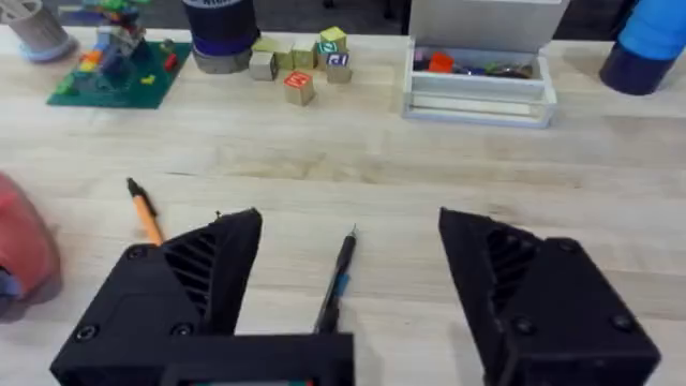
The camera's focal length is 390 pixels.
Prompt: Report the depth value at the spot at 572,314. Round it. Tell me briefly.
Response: Relative to the camera, the spot at 572,314 sits at a depth of 11 cm.

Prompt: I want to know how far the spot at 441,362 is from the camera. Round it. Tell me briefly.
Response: From where the picture was taken, the spot at 441,362 is about 33 cm away.

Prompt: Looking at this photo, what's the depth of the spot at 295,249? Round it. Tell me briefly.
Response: The spot at 295,249 lies at roughly 40 cm from the camera.

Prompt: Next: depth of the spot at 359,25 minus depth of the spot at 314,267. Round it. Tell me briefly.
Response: With the spot at 314,267 set to zero depth, the spot at 359,25 sits at 194 cm.

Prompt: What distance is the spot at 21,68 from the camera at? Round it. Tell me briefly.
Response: From where the picture was taken, the spot at 21,68 is about 60 cm away.

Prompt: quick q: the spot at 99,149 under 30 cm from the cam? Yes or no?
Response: no

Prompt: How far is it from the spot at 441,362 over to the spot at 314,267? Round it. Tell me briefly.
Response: The straight-line distance between the spot at 441,362 and the spot at 314,267 is 14 cm.

